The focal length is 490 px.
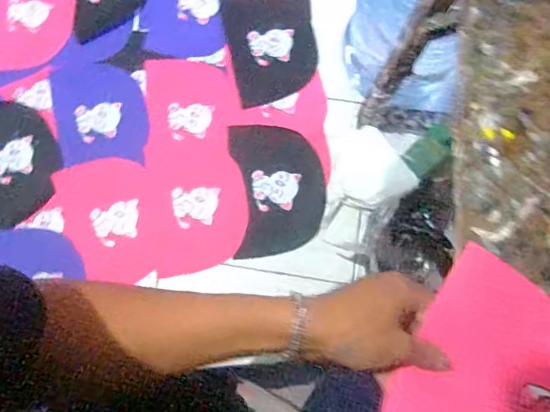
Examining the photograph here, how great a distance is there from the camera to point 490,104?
452mm

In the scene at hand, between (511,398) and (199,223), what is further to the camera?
(199,223)

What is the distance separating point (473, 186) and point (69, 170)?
34.80 inches

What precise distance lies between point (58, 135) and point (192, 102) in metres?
0.307

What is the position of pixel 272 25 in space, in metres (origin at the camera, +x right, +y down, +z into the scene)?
(-0.007, -0.432, 1.140)

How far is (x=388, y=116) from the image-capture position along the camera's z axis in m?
1.059

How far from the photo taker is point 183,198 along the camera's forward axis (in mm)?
1066

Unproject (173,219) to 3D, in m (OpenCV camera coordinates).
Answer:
(-0.219, 0.028, 1.060)

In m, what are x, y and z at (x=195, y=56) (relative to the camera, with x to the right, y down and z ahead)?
(-0.187, -0.352, 1.122)

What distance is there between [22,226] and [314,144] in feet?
2.126

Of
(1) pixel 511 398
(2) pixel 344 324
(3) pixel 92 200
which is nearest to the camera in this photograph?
(2) pixel 344 324

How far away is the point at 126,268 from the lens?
1034 mm

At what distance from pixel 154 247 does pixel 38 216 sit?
257 millimetres

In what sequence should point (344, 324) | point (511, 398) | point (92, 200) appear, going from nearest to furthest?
point (344, 324), point (511, 398), point (92, 200)

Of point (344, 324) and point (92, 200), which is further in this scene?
point (92, 200)

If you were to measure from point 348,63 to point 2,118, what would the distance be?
2.569 feet

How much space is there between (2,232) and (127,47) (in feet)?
1.627

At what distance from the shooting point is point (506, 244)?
0.432 metres

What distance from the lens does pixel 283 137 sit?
109.9 cm

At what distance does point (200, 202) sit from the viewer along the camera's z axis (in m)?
1.069

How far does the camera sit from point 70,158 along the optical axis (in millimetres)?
1068

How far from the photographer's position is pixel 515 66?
456 mm

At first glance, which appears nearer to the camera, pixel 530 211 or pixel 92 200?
pixel 530 211
